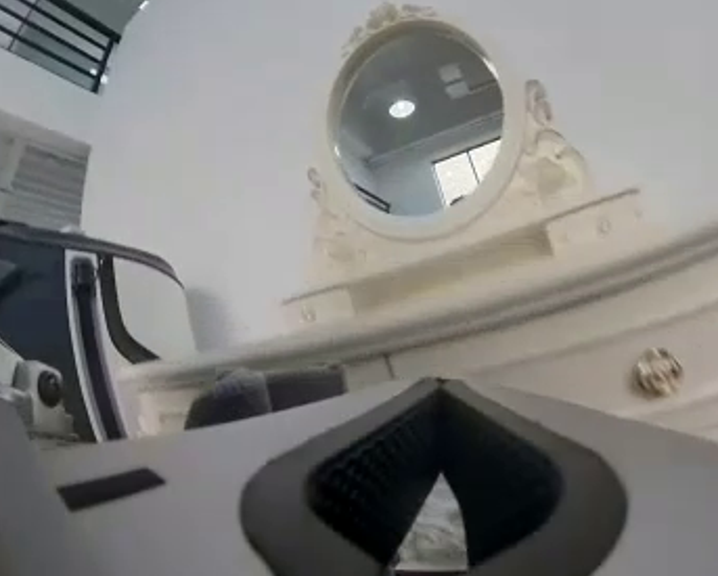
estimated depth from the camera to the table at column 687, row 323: 14.3 centimeters.
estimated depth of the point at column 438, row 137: 67.8 centimeters.
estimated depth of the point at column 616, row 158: 45.0 centimeters.
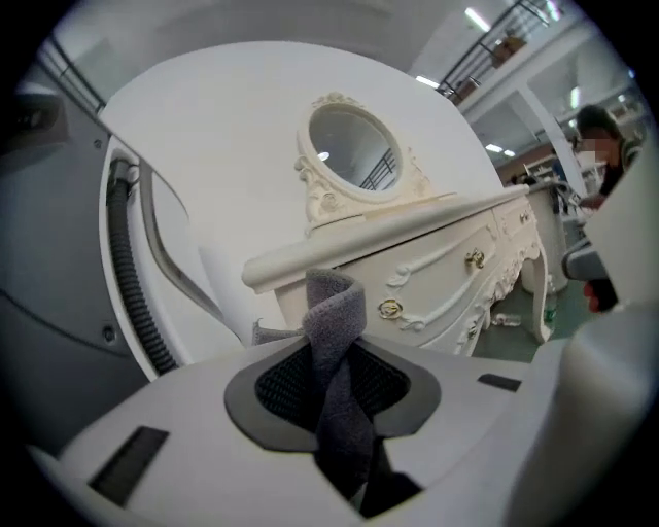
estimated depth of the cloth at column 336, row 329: 8.5 centimeters.
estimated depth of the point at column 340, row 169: 63.1 centimeters.
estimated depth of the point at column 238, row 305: 49.0 centimeters.
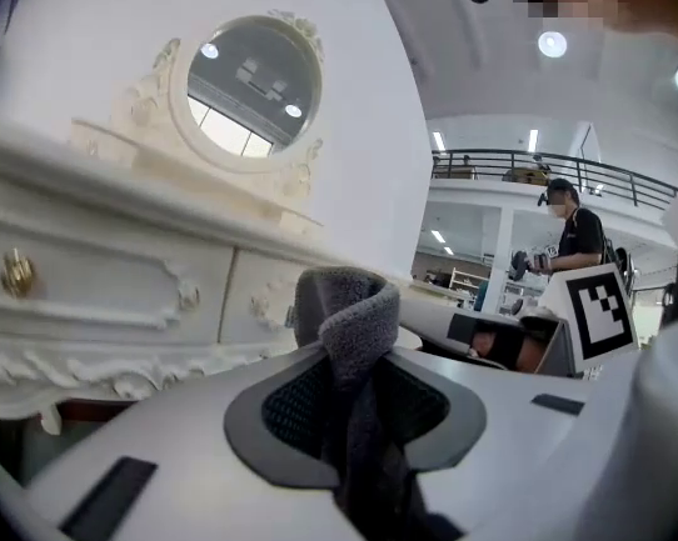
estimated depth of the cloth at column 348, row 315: 9.4 centimeters.
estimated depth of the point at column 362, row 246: 102.9 centimeters.
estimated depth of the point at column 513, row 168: 238.2 centimeters.
